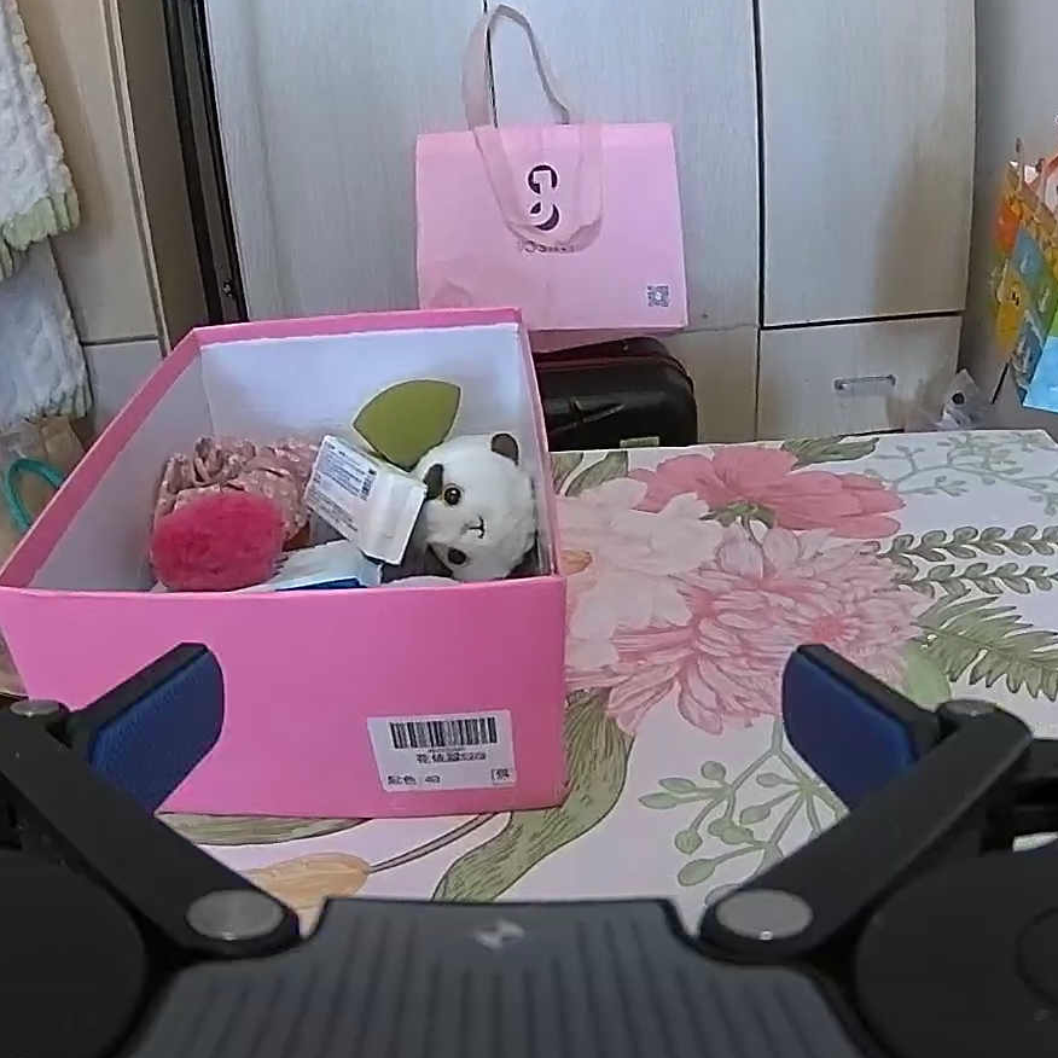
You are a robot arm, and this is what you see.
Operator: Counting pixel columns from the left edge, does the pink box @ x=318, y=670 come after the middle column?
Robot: no
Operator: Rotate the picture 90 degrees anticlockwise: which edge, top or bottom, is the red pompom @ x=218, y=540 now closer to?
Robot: bottom
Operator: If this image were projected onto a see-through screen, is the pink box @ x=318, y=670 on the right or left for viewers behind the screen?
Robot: right
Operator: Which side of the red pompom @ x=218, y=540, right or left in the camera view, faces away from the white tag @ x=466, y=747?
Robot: left
